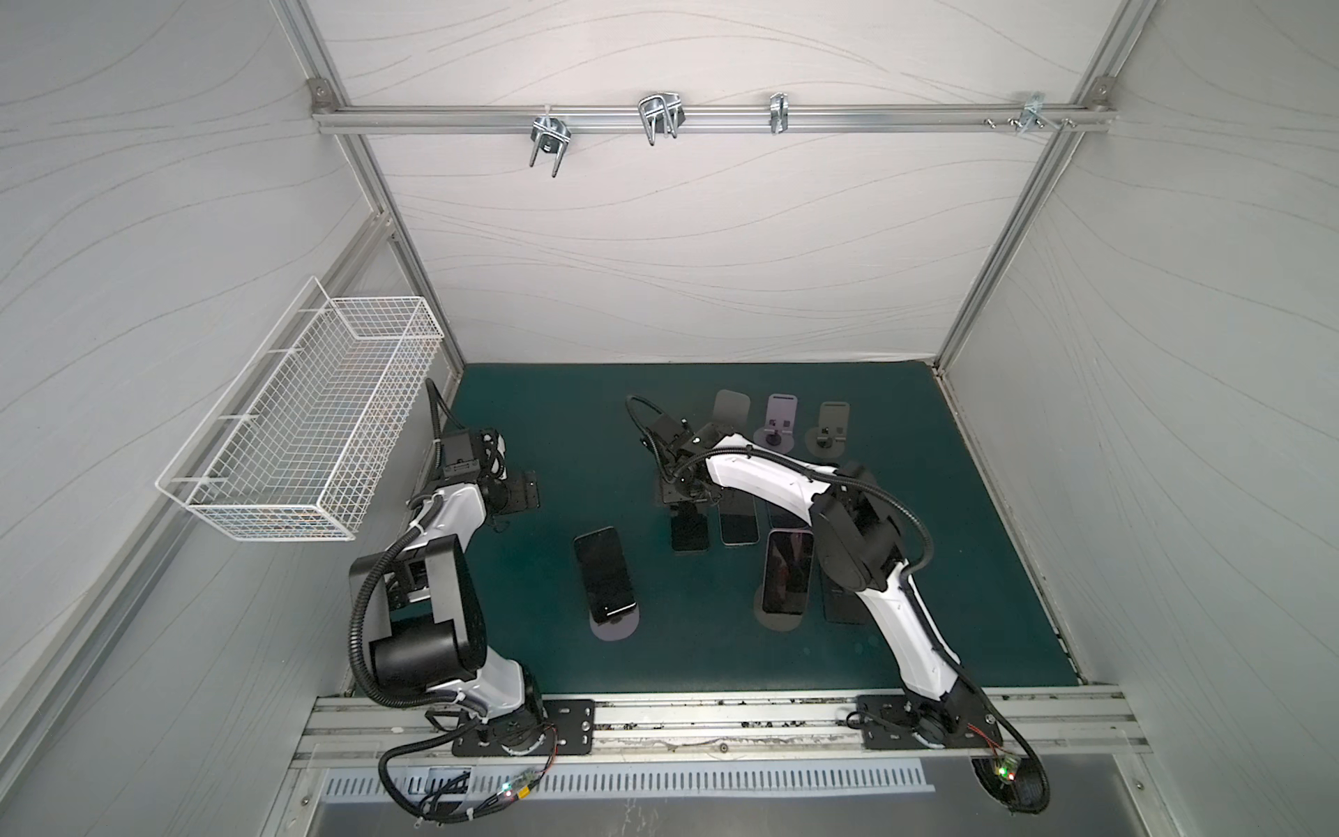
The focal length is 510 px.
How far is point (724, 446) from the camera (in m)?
0.71
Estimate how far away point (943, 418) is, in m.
1.16
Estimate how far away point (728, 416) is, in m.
1.02
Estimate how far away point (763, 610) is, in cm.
81.1
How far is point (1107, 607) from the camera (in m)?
0.81
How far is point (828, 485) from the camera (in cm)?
59.5
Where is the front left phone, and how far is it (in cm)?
(609, 587), 79.8 cm
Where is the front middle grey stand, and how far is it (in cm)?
(773, 621), 85.5 cm
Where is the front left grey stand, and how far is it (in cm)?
(626, 625), 84.9 cm
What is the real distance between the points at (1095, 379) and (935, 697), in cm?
57.4
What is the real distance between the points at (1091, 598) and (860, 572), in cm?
56.3
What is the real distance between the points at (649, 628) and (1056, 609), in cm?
73.4
